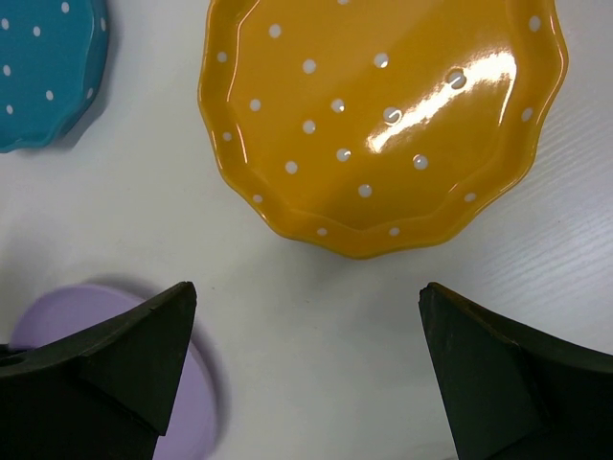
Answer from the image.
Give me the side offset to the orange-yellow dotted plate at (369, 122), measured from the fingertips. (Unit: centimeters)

right 3.6

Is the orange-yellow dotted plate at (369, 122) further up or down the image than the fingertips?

up

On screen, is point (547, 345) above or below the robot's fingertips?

below

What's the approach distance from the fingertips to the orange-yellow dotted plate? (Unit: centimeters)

11.0

